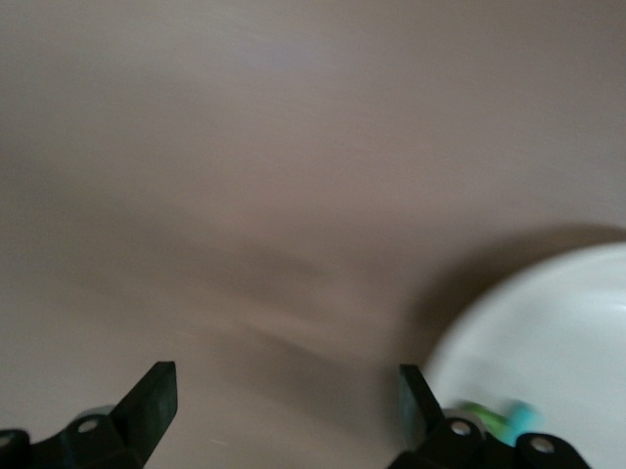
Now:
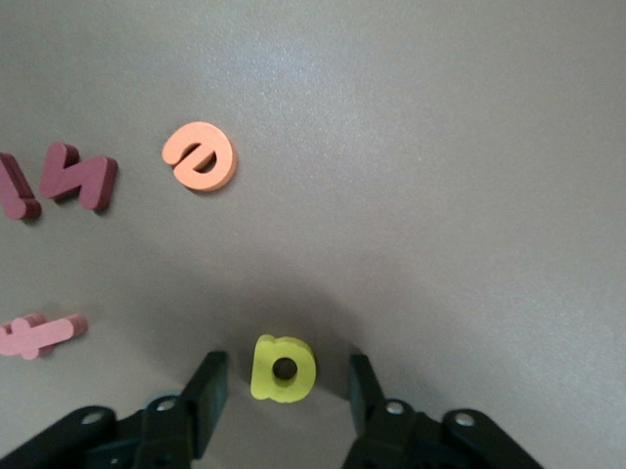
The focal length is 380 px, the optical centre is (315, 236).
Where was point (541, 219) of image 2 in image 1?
out of view
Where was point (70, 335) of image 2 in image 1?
out of view
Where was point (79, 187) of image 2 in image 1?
out of view
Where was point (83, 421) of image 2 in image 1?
on the gripper
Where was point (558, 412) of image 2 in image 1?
[30, 139]
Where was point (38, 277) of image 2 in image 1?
out of view
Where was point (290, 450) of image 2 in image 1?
out of view
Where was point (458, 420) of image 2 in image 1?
on the gripper
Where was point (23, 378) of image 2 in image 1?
out of view
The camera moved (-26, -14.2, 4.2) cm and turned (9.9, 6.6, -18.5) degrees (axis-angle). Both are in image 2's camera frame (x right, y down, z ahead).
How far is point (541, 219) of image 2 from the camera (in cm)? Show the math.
Match in image 1: out of view, so can't triangulate
Depth by eye ≈ 15.1 cm
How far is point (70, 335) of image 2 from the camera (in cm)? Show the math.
Match in image 1: out of view, so can't triangulate
Depth by eye ≈ 14.9 cm
